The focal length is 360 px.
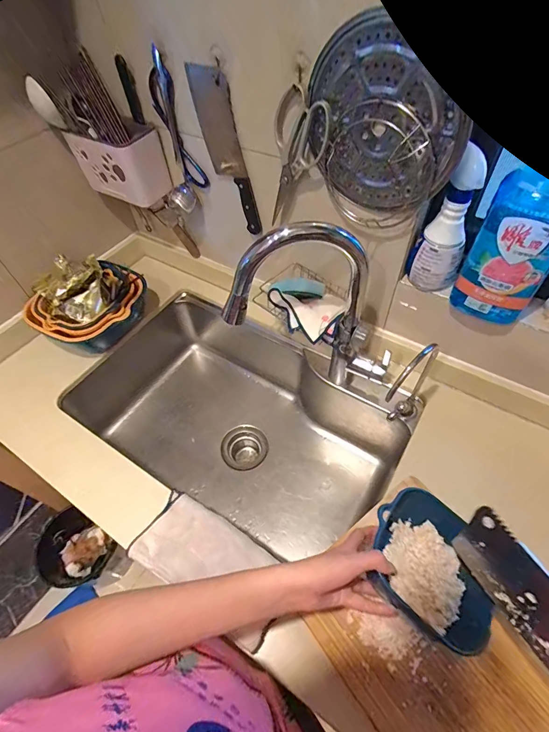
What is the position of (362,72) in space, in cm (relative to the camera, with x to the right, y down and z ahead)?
(11.3, -38.0, 46.2)

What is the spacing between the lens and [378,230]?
0.575m

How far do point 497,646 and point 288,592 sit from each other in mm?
321

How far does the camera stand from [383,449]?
0.822m

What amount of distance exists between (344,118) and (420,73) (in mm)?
114

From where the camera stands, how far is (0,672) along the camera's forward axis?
0.874 feet

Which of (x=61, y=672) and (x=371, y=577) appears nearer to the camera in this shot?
(x=61, y=672)

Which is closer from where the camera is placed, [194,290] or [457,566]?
[457,566]

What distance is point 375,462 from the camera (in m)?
0.834

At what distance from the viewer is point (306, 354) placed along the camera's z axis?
2.810 ft

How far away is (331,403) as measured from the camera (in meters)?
0.858

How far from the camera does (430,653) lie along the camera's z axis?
46.9 centimetres

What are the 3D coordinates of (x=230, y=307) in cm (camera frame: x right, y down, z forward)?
(-7.0, -9.3, 57.0)

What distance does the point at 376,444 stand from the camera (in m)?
0.832

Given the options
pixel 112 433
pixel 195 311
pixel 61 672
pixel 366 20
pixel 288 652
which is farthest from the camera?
pixel 195 311

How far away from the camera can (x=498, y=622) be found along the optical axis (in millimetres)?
482

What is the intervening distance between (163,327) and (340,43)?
70.1 cm

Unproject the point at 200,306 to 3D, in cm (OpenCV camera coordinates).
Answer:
(-20.9, -16.8, 101.7)

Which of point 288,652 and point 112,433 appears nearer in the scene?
point 288,652

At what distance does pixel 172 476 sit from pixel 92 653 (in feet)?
1.751

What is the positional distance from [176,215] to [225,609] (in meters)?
0.767

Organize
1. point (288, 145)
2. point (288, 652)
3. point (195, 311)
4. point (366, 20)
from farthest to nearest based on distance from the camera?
point (195, 311) > point (288, 145) > point (288, 652) > point (366, 20)

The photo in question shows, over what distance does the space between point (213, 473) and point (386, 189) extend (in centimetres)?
68.0
